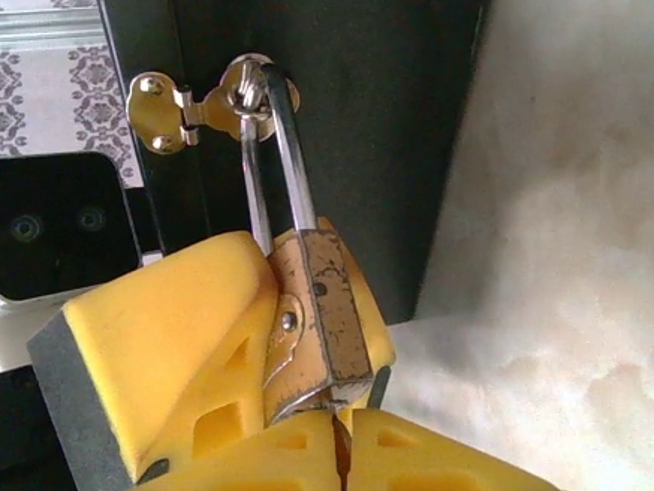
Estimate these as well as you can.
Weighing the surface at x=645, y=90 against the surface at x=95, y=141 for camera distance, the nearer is the surface at x=645, y=90.
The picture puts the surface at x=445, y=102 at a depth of 6.2 inches.
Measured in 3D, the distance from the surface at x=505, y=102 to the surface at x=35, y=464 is 5.5 inches.
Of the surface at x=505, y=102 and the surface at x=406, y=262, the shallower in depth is the surface at x=505, y=102.
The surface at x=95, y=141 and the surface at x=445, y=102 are 29.9 inches apart.
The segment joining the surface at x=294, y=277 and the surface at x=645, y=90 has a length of 2.6 inches.
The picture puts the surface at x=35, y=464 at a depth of 5.4 inches.
